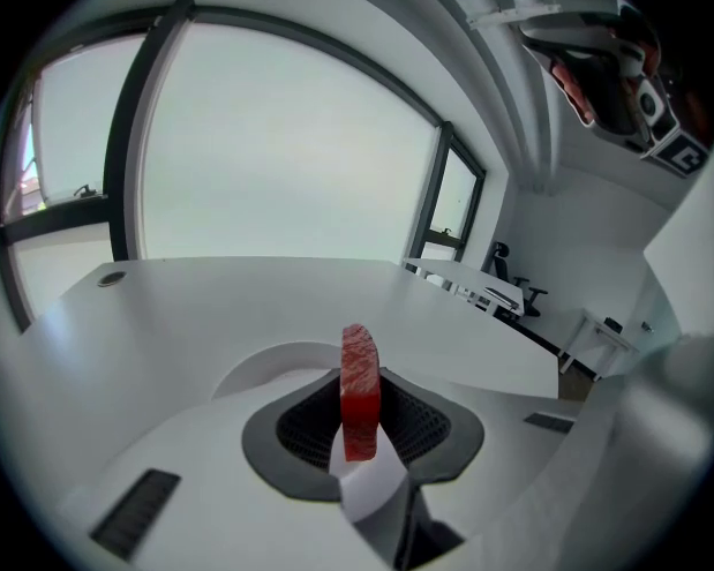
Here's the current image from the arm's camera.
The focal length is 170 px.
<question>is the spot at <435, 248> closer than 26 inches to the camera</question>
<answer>No.</answer>
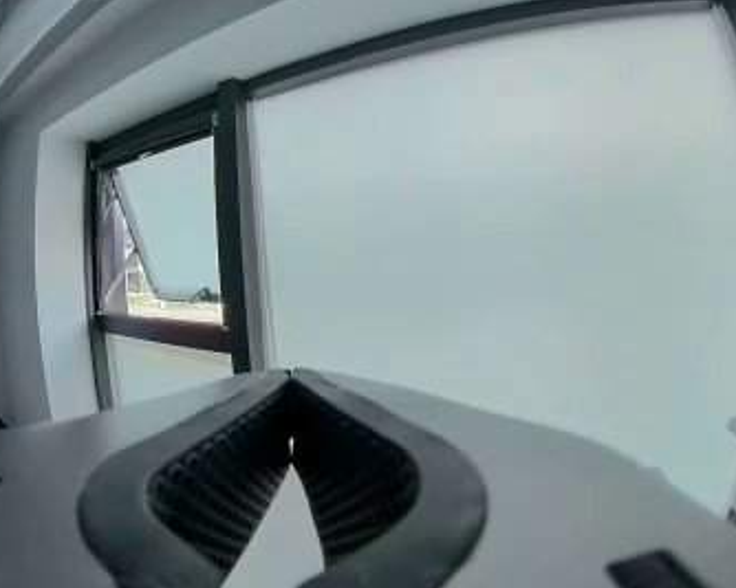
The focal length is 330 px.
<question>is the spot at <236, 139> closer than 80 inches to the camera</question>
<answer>Yes.</answer>
